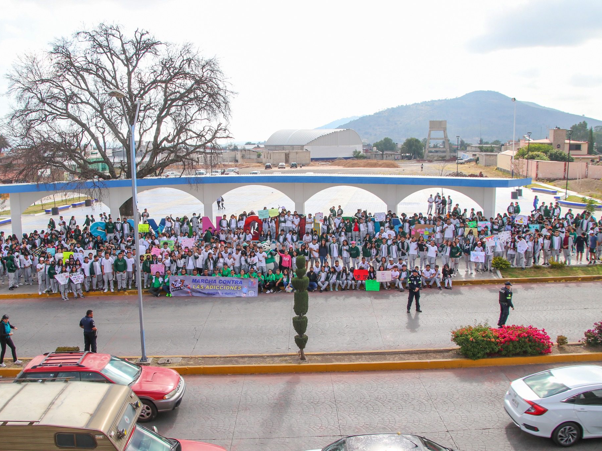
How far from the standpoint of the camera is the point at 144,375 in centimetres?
990

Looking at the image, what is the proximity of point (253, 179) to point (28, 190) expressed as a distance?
1167 centimetres

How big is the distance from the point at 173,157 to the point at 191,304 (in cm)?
1529

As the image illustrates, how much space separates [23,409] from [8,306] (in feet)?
41.8

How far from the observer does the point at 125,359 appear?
10807 mm

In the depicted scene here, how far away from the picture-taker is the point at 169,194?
5758 centimetres

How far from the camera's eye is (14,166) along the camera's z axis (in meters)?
28.4

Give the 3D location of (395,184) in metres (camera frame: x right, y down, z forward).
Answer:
(5.06, -2.18, 25.83)

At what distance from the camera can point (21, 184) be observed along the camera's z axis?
24.4 metres

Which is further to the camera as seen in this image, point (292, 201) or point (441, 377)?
point (292, 201)

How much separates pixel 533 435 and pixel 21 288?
61.4ft

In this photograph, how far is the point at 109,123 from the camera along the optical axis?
28.4m

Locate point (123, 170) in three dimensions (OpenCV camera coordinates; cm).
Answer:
(-1148, -354, 3062)

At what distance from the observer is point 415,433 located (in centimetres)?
914

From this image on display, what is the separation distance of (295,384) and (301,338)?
4.04ft

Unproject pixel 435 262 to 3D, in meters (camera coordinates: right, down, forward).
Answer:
(5.75, 1.60, 20.58)

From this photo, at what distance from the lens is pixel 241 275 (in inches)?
700

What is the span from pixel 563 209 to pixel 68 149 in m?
33.5

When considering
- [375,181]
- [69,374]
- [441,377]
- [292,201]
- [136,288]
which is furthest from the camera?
[292,201]

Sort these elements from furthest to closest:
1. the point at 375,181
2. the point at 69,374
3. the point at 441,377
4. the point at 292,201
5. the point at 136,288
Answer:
the point at 292,201 > the point at 375,181 > the point at 136,288 > the point at 441,377 > the point at 69,374

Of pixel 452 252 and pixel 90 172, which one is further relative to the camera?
pixel 90 172

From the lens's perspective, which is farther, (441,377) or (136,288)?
(136,288)

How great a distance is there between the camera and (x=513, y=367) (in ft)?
38.9
